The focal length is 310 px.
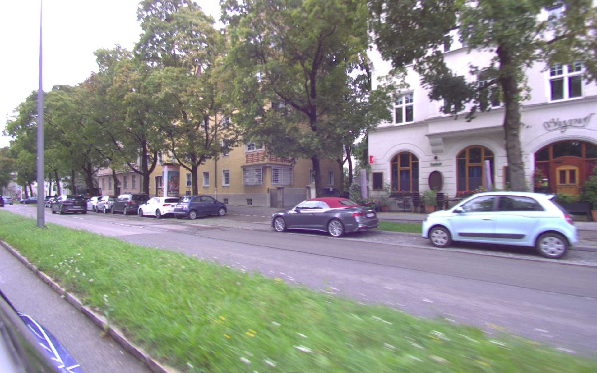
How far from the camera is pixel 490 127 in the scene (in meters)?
15.9

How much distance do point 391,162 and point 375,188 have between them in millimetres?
1948

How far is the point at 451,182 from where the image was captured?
17.6 meters

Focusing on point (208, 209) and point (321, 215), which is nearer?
point (321, 215)

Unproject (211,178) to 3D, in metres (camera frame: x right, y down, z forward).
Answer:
(-8.90, -0.73, 33.53)

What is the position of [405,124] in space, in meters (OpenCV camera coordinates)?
(7.06, -3.75, 19.56)

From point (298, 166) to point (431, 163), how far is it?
1490 cm

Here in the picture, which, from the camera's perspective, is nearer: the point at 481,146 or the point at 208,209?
the point at 481,146

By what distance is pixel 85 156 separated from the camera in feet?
116

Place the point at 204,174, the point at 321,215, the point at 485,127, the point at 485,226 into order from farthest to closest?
the point at 204,174
the point at 485,127
the point at 321,215
the point at 485,226

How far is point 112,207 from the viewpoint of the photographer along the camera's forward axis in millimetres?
26199

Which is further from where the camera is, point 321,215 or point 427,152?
point 427,152

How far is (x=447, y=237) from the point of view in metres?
8.65

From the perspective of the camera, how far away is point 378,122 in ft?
44.5

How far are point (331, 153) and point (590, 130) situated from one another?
11556 millimetres

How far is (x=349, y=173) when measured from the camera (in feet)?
96.2

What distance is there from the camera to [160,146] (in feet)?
67.2

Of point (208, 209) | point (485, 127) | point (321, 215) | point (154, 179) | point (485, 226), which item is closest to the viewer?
point (485, 226)

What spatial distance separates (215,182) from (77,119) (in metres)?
13.1

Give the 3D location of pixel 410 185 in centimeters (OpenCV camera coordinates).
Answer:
(728, -2, 1940)

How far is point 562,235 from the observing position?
716 cm

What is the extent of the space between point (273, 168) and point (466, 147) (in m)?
16.0

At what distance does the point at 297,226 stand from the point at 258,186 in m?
16.6
